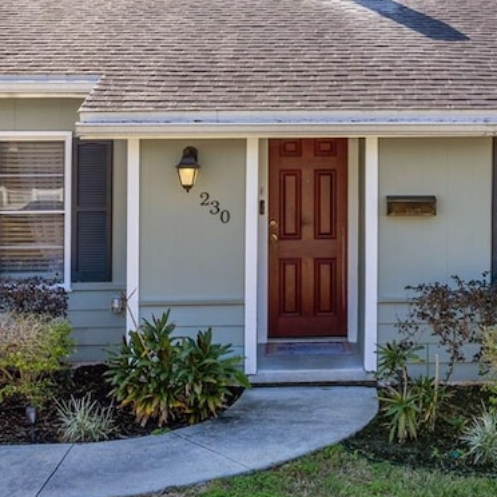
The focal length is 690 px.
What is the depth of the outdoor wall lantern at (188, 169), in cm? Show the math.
Opposite edges: (185, 147), (190, 190)
Real size: about 40.0 cm
Apparent size = sqrt((190 - 185)^2 + (190 - 147)^2) = 43 px
Distance = focal length * real size / apparent size = 690 * 40.0 / 43 = 641.9 cm
